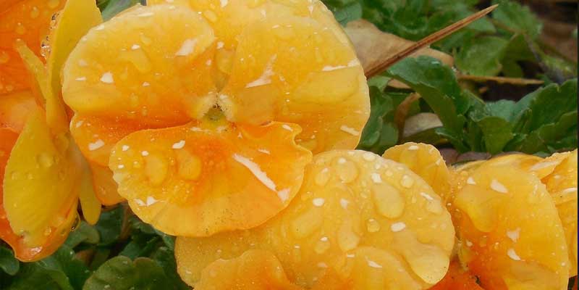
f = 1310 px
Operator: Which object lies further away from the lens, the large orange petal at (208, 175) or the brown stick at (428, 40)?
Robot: The brown stick.
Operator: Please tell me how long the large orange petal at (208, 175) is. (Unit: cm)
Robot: 3.0 centimetres.
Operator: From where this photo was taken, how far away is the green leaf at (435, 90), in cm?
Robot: 28.7 centimetres.
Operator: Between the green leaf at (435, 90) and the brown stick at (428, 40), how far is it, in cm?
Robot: 2.0 centimetres.
